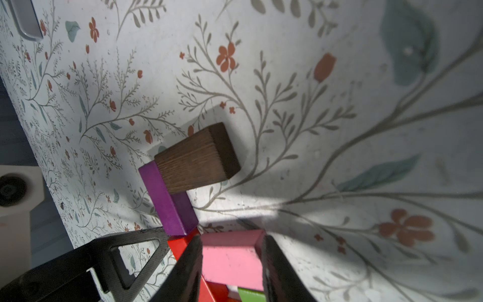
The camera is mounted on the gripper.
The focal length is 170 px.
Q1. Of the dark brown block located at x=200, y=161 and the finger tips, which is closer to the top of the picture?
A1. The dark brown block located at x=200, y=161.

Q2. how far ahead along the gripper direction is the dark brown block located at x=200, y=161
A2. ~1.9 cm.

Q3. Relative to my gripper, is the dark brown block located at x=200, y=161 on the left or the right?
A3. Left.

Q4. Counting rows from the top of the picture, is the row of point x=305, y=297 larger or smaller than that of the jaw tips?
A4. Larger.

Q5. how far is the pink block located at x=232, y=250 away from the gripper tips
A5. ~0.7 cm.

